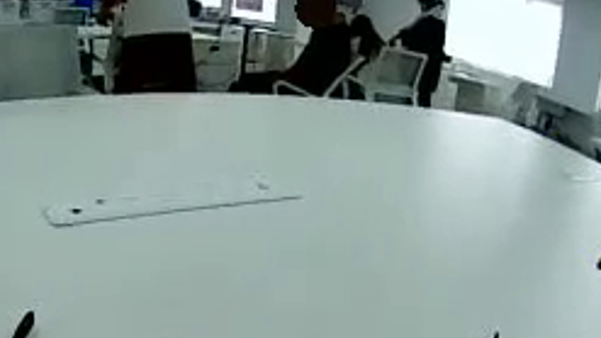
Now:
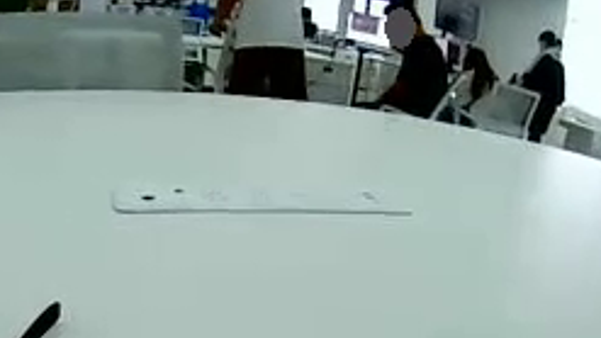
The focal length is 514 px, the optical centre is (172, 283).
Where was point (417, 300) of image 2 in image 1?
[309, 273]
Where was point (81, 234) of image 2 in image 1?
[28, 248]
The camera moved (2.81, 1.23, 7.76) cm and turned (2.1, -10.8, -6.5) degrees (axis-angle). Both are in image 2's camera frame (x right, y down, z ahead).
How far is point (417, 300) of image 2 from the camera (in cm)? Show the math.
Same point in image 1: (309, 273)
Lens distortion: too large to triangulate
Estimated depth ~ 32.4 cm
